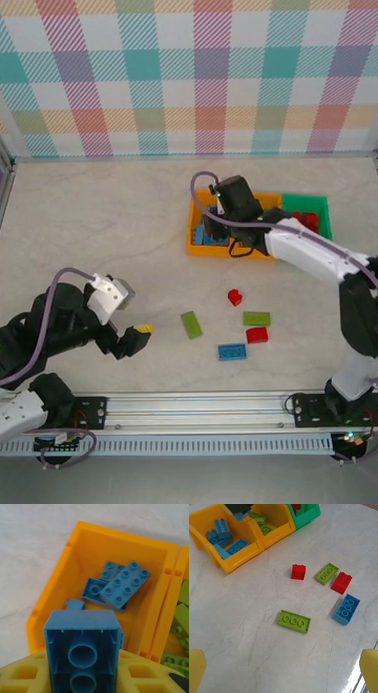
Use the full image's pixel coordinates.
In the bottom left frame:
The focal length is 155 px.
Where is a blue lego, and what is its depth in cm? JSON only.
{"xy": [82, 638], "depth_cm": 7.1}
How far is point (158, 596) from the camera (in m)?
0.150
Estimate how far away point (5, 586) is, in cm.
26.8
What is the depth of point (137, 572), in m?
0.193
